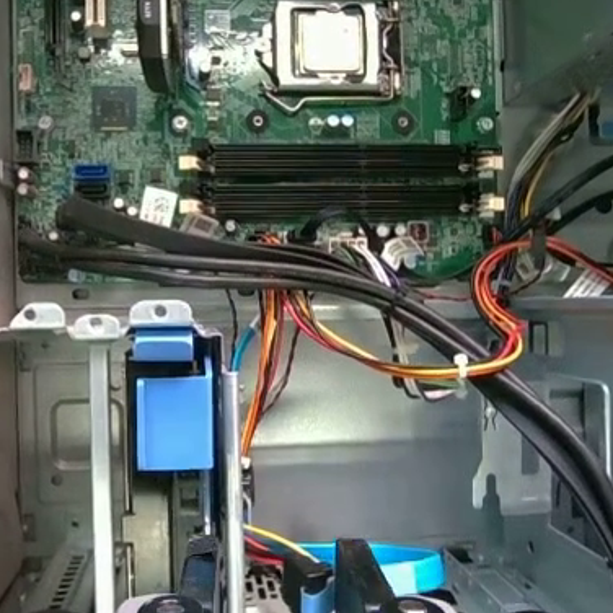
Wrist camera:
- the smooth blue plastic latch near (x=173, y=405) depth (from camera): 7.1 in
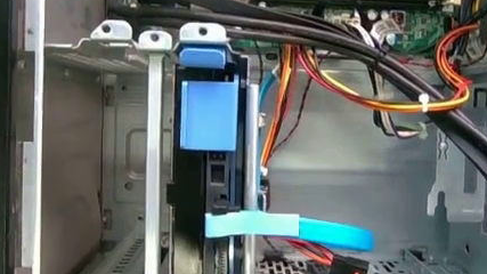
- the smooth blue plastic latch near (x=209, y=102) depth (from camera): 6.8 in
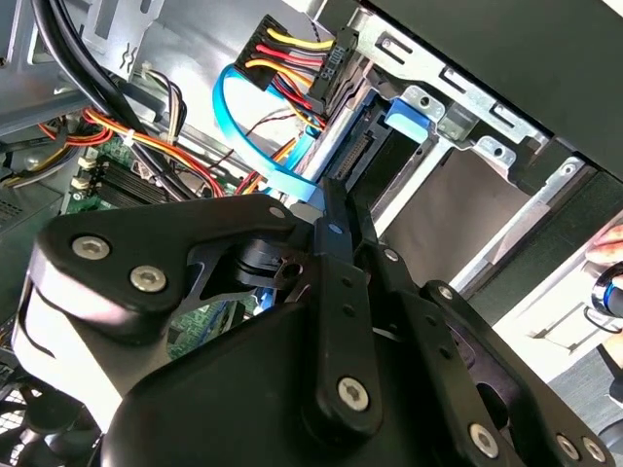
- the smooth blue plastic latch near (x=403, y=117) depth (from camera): 5.5 in
